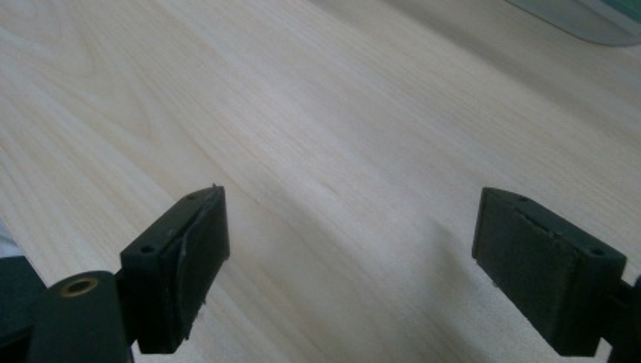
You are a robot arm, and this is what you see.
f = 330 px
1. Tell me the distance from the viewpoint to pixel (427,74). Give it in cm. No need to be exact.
14
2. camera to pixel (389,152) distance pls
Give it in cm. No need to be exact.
13
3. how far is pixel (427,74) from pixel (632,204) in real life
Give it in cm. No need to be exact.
9
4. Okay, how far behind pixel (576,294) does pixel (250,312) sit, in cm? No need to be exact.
5
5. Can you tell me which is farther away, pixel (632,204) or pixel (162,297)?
pixel (632,204)
